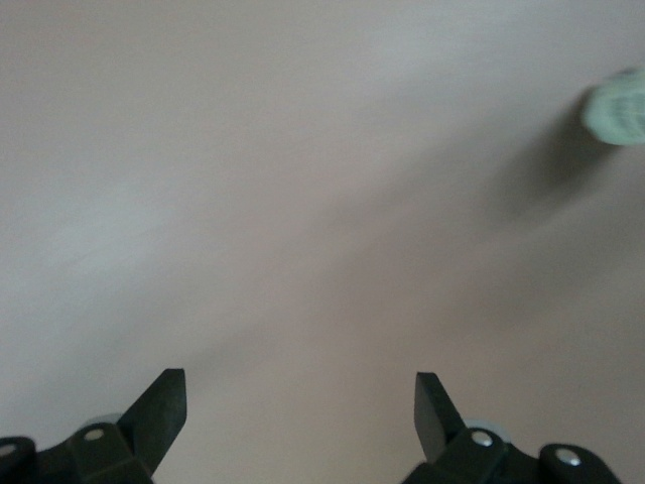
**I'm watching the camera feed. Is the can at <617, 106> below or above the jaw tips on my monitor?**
above

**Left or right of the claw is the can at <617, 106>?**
right

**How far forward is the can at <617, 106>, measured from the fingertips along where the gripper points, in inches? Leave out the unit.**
9.8

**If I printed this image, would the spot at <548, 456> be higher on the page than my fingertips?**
no

